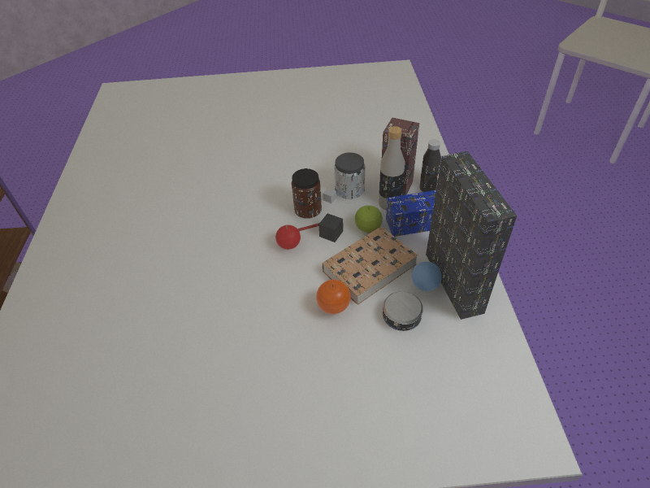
In terms of distance to the camera, which is greater: the ball at (426, 276) or the bottle at (431, 167)?
A: the ball
B: the bottle
-> B: the bottle
The spot at pixel (461, 479) or the spot at pixel (422, 251): which one is farther away from the camera?
A: the spot at pixel (422, 251)
B: the spot at pixel (461, 479)
-> A: the spot at pixel (422, 251)
Range to the spot at pixel (159, 180)?
A: 75cm
B: 278cm
C: 535cm
D: 145cm
-> D: 145cm
What's the difference between how far the jar at (306, 193) is and how far the spot at pixel (390, 372) is from the camera?
A: 24cm
B: 17cm
-> A: 24cm
The ball at (426, 276) to the jar at (306, 193), how far?
A: 19cm
B: 10cm
C: 37cm
D: 5cm
-> C: 37cm
